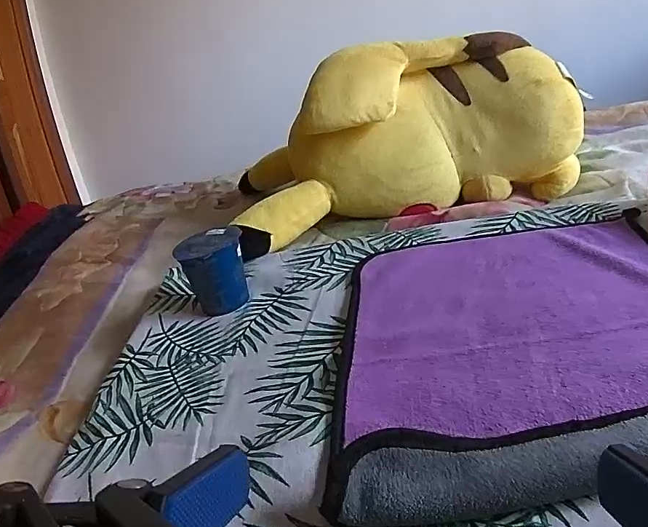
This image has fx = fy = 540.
<question>How far off is the point at <84, 429> from whoever took this picture? (in centimetres) Roughly is fine.</question>
<answer>Approximately 37 centimeters</answer>
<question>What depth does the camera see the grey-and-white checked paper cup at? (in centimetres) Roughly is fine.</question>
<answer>This image doesn't seem to have a grey-and-white checked paper cup in it.</answer>
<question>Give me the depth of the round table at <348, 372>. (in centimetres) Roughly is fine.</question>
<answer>I'd need a view that shows the round table, and this one doesn't.</answer>
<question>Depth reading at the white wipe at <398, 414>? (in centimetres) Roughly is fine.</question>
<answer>I can't tell, because I don't see any white wipe.</answer>
<question>Which one is closer up, the point at <247, 175> or the blue cup?</question>
<answer>The blue cup</answer>
<question>Where in the image do you see a yellow plush toy, and how far from the camera (in centimetres)?</question>
<answer><437, 125>, 61 centimeters</answer>
<question>how far apart the purple towel at <524, 330> and the point at <374, 97>
(in centimetres) Roughly is fine.</question>
<answer>Approximately 34 centimeters</answer>
